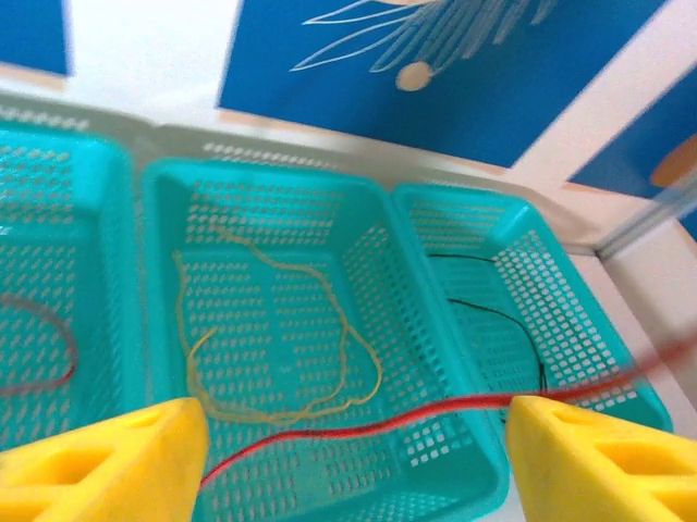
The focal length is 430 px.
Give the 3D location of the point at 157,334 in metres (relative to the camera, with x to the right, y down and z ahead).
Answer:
(-0.132, 0.051, 0.294)

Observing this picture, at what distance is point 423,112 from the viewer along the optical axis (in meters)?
0.496

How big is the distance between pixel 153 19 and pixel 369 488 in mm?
450

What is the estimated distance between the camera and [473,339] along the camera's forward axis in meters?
0.562

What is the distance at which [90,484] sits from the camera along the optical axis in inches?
2.38

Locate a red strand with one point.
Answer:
[358, 431]

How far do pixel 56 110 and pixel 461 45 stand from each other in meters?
0.395

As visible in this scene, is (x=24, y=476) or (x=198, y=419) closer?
(x=24, y=476)

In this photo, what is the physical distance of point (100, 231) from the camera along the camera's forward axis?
0.382 meters

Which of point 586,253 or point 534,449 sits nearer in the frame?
point 534,449

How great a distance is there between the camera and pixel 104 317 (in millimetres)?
332

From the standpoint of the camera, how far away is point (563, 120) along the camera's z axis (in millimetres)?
560

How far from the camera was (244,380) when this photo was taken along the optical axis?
40.5 centimetres

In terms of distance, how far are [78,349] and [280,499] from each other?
8.41 inches

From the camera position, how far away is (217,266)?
464mm

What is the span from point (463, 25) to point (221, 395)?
42.1 centimetres

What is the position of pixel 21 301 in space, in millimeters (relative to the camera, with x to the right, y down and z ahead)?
(-282, 36, 364)

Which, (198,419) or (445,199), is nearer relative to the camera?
(198,419)
